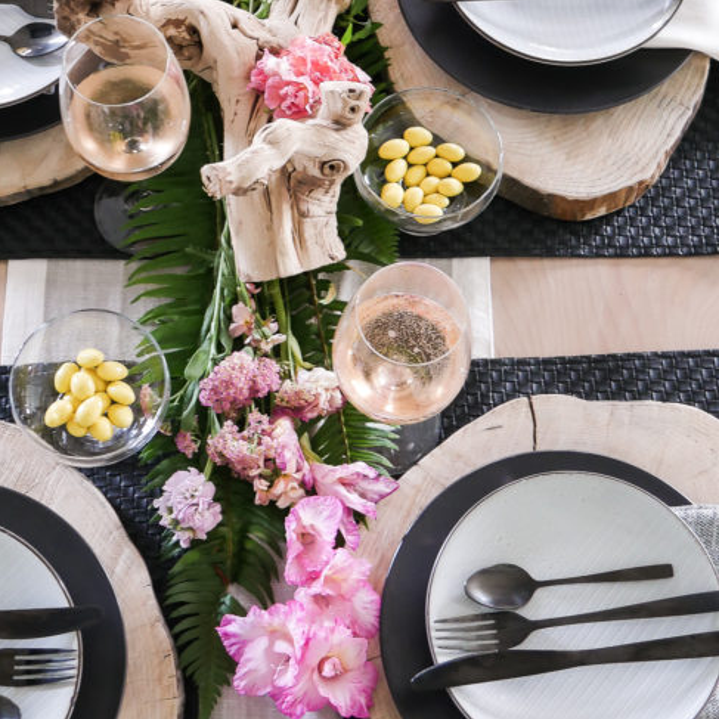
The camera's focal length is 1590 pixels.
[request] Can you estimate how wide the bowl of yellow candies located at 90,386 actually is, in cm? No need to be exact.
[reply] About 12 centimeters across.
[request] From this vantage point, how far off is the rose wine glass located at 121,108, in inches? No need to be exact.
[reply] The depth is 42 inches.
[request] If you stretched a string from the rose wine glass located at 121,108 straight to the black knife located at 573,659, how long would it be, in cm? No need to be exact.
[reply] Straight line: 49 centimeters.
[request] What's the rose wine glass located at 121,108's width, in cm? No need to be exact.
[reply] Roughly 9 centimeters.
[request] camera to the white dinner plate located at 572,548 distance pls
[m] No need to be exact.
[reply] 1.16 meters.
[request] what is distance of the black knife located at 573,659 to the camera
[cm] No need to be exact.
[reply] 111 centimeters.
